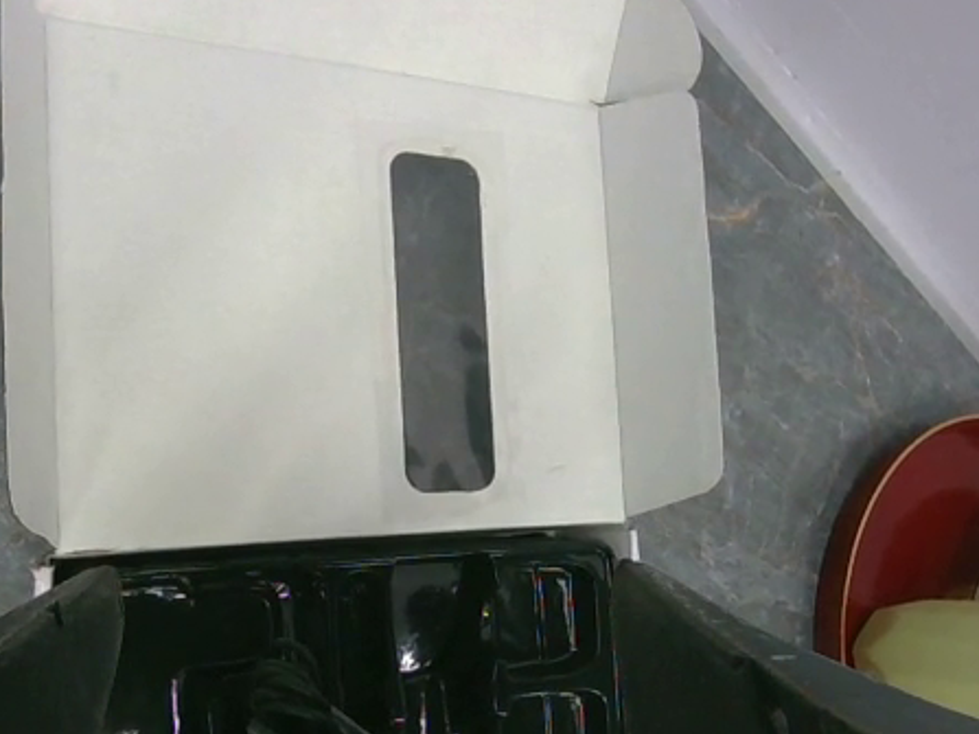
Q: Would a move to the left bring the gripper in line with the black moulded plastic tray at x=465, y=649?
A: No
